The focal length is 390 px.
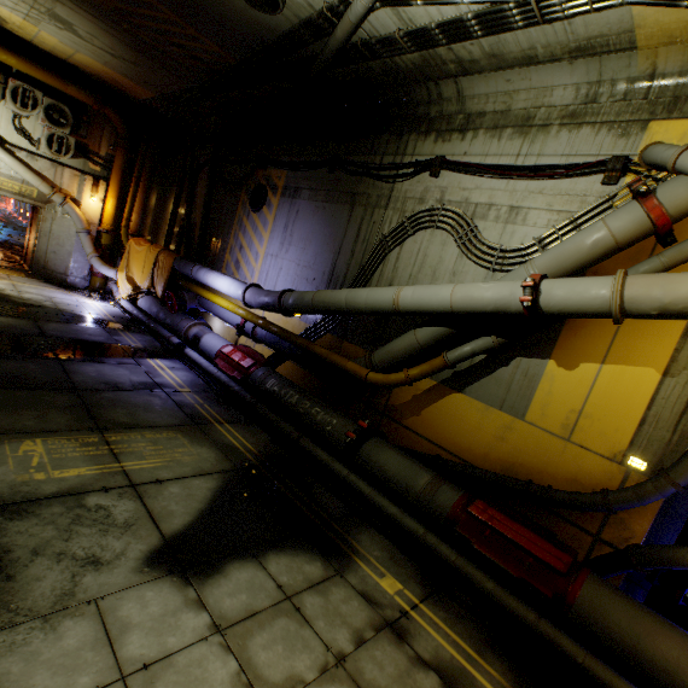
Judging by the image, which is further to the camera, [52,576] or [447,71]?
[447,71]

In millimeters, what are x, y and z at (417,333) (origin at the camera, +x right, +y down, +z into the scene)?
(1248, -164, 6598)

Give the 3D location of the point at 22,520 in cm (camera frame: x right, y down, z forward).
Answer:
(-310, 171, 367)

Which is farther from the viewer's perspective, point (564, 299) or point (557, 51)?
point (557, 51)

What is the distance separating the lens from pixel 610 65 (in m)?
5.57

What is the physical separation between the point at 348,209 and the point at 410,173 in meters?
1.75

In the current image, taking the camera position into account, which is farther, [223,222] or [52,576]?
[223,222]

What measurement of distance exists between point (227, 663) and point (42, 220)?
646 inches

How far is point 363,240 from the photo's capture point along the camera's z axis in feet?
28.3

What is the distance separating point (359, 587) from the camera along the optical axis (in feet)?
13.7

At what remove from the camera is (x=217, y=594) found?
11.6ft

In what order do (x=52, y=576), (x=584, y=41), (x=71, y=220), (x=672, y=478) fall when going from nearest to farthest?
(x=52, y=576) → (x=672, y=478) → (x=584, y=41) → (x=71, y=220)

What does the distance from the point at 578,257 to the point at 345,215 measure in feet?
17.5

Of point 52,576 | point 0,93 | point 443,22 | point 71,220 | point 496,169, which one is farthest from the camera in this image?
point 71,220

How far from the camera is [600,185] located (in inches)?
224

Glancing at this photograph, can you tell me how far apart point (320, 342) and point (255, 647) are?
660 centimetres

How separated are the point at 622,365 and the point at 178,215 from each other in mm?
15306

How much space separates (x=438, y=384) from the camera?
23.0ft

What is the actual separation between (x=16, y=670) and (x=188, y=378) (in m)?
6.74

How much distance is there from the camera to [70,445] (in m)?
5.05

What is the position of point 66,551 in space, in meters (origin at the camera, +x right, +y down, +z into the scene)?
(-2.55, 1.91, 3.49)

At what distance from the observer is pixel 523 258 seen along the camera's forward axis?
20.4 feet

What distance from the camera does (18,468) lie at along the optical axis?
434cm
